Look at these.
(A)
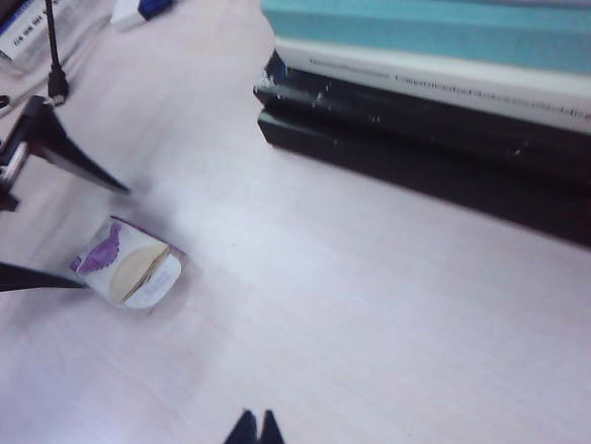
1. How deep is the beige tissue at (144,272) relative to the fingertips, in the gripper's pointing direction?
approx. 19.5 centimetres
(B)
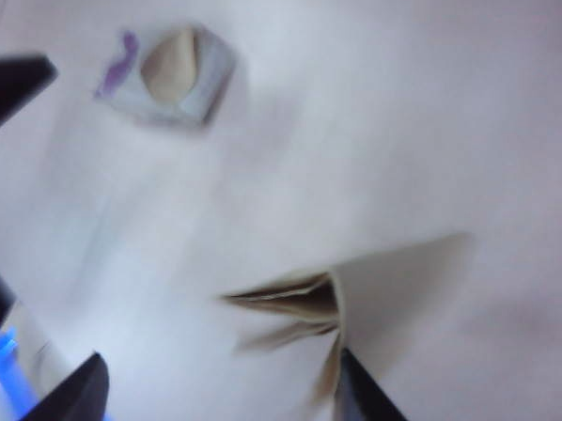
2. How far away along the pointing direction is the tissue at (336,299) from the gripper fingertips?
approx. 7.4 centimetres
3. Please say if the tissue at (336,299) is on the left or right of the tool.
right
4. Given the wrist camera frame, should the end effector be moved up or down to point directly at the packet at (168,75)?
up
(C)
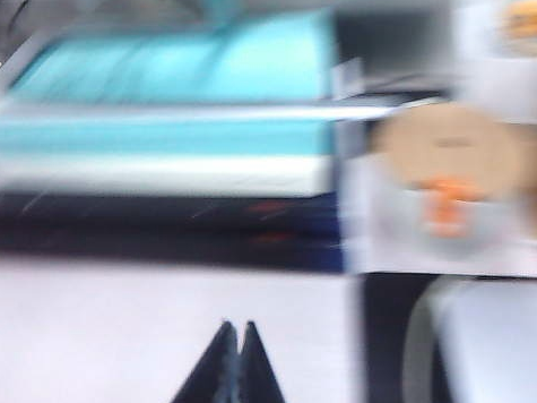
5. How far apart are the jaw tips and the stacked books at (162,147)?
approx. 29.0 centimetres
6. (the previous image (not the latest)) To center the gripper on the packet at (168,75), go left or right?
left
